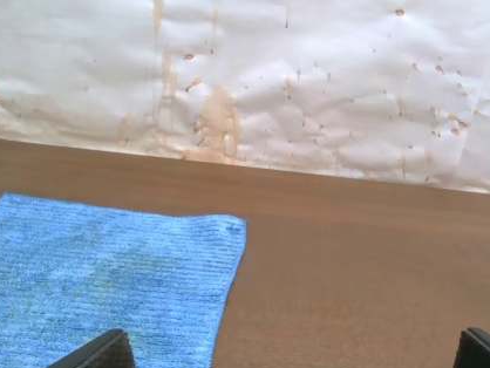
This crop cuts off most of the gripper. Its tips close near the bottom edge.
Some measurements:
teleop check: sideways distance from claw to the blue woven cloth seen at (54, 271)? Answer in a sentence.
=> The sideways correction needed to align the end effector with the blue woven cloth is 229 mm left.
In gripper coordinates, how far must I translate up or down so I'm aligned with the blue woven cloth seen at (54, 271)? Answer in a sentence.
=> The up/down offset of the blue woven cloth seen at (54, 271) from the tool axis, in the tool frame, is 132 mm down.
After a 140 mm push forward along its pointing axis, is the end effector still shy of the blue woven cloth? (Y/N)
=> Y
